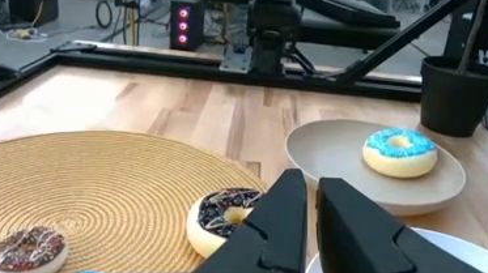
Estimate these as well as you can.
Which of the small blue donut @ x=380, y=143 or the dark chocolate donut @ x=237, y=196 would a right-to-left scan of the image pass over first?
the small blue donut

To guide a person at the camera from the small blue donut @ x=380, y=143 to the dark chocolate donut @ x=237, y=196, do I say go left or right?
left

